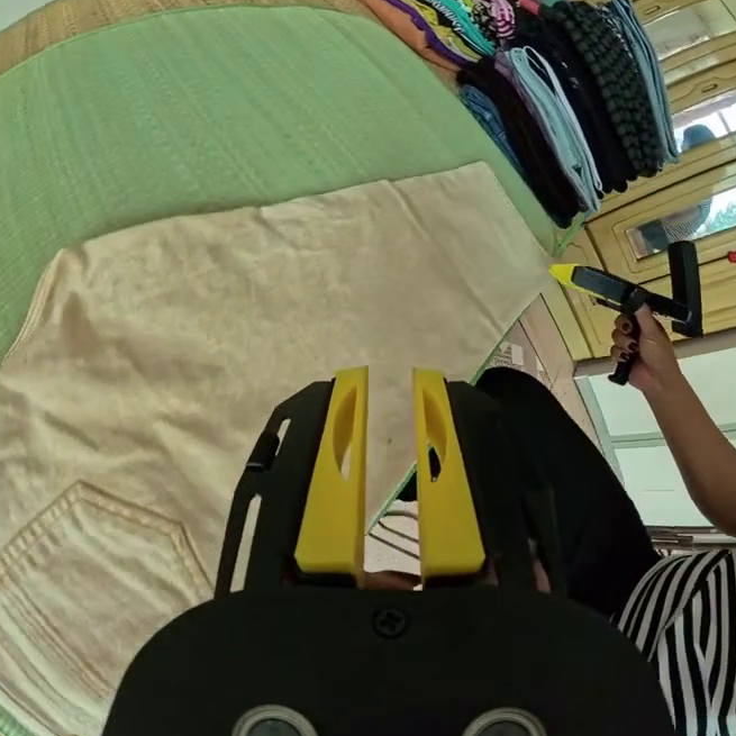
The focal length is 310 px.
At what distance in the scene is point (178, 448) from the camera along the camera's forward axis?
20.6 cm

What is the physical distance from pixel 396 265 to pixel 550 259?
0.413 meters

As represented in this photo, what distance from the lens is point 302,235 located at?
28.7 centimetres

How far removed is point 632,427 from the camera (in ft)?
5.510

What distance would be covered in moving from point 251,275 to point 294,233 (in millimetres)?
64

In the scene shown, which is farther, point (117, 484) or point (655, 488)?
point (655, 488)

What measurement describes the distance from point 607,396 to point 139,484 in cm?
230.6

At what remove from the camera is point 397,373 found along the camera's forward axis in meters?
0.302

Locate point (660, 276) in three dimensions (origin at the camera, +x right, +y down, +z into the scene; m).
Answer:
(1.441, -0.483, 1.108)

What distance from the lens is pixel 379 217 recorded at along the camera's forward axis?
1.092ft

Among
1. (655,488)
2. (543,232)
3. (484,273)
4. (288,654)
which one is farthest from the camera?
(655,488)

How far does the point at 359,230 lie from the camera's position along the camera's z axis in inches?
12.47

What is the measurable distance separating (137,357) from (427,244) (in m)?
0.322

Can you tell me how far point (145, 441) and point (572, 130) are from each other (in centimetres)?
86.3

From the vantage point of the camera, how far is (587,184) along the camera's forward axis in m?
0.525

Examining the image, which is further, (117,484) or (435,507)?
(117,484)

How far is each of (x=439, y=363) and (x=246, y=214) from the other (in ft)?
0.795

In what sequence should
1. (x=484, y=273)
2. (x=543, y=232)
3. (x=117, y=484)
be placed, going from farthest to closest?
(x=543, y=232)
(x=484, y=273)
(x=117, y=484)

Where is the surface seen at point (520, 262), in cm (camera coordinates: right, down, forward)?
(25.3, -18.1, 47.4)

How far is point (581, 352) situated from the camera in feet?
5.784

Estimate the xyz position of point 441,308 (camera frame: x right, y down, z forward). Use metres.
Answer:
(0.082, -0.068, 0.346)

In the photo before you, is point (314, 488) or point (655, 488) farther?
point (655, 488)

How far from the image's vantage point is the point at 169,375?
0.213 metres
